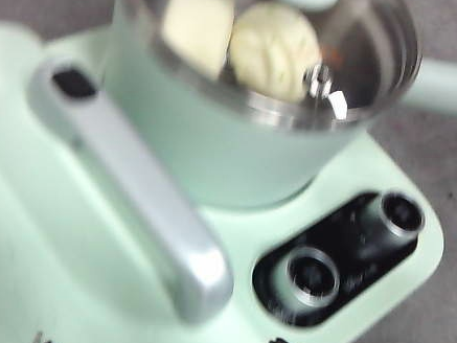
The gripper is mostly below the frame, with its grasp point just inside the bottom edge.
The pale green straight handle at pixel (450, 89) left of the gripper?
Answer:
no
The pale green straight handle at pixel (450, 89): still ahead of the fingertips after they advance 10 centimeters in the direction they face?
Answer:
yes
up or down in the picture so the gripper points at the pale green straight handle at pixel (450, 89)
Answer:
up
